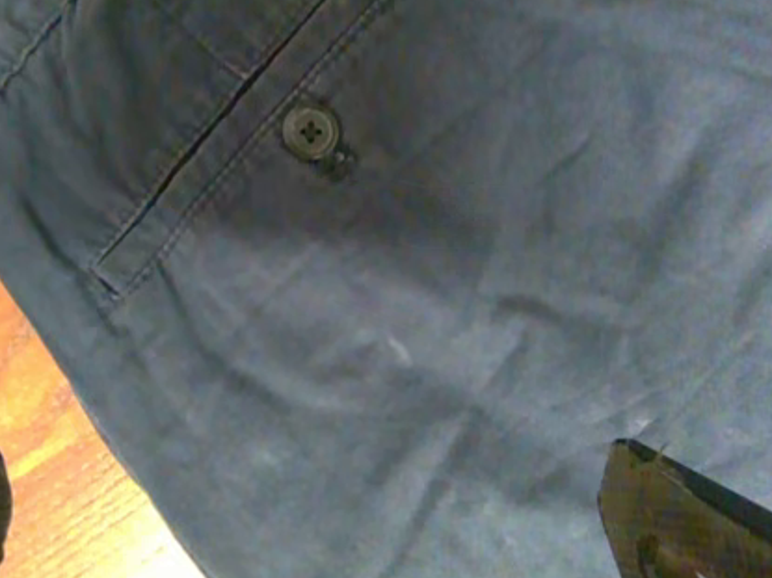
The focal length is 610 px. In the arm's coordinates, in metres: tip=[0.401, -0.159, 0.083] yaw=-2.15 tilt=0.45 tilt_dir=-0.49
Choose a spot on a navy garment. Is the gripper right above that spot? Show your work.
Navy garment: pixel (369, 339)
Spot straight below the gripper: (311, 401)
Offset right in the image ~ 0.016 m
Offset up in the image ~ 0.018 m
Image right, in the arm's axes = (cos(yaw), sin(yaw)) = (cos(-2.15), sin(-2.15)) = (-0.547, -0.837)
Image up, in the arm's axes = (-sin(yaw), cos(yaw)) = (0.837, -0.547)
Move = offset right * image right + offset up * image up = 0.016 * (-0.547, -0.837) + 0.018 * (0.837, -0.547) = (0.006, -0.023) m
New position = tip + move = (0.401, -0.159) + (0.006, -0.023) = (0.407, -0.182) m
Length of the move = sqrt(0.006**2 + (-0.023)**2) = 0.024 m
Lined up (within 0.02 m)? 0.024 >= 0.02, so no
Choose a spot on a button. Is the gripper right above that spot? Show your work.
Button: pixel (311, 127)
Spot straight below the gripper: (311, 401)
Offset right in the image ~ 0.000 m
Offset up in the image ~ 0.075 m
Image right, in the arm's axes = (cos(yaw), sin(yaw)) = (cos(-2.15), sin(-2.15)) = (-0.547, -0.837)
Image up, in the arm's axes = (-sin(yaw), cos(yaw)) = (0.837, -0.547)
Move = offset right * image right + offset up * image up = 0.000 * (-0.547, -0.837) + 0.075 * (0.837, -0.547) = (0.063, -0.041) m
New position = tip + move = (0.401, -0.159) + (0.063, -0.041) = (0.464, -0.200) m
Length of the move = sqrt(0.063**2 + (-0.041)**2) = 0.075 m
Lined up (within 0.02 m)? 0.075 >= 0.02, so no
